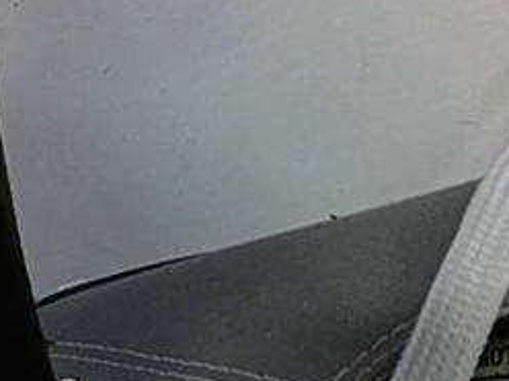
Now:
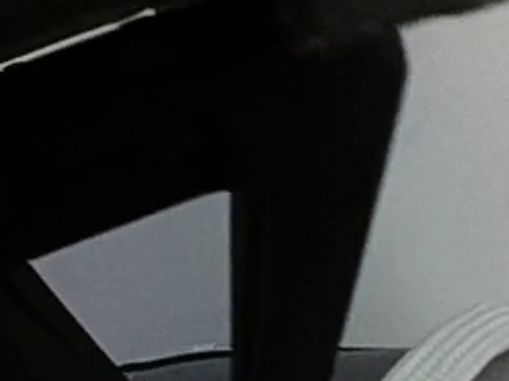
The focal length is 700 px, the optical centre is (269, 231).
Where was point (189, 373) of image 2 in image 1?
[52, 315]
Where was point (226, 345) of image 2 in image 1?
[105, 279]
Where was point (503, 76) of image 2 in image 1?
out of view
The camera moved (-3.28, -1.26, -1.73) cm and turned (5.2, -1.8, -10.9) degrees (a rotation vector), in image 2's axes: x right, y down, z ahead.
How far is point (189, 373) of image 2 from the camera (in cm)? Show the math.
Same point in image 1: (52, 315)
Lens distortion: too large to triangulate
Depth ≈ 18.9 cm
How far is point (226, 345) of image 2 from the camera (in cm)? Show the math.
Same point in image 1: (105, 279)
Lens distortion: small
With the camera's turn undone = (105, 279) rotated by (-5.2, 1.8, 10.9) degrees = (115, 312)
Parallax in x = 115 - 226 = -111 px
Pixels from centre = 115 - 269 = -154 px
Depth = (focal length × move right - pixels from centre × move ahead) / parallax = (700 × (-3.28) - (-154) × (-1.73)) / (-111) = (-2296 - 266.42) / (-111) = -2562.42 / (-111) = 23.1 cm
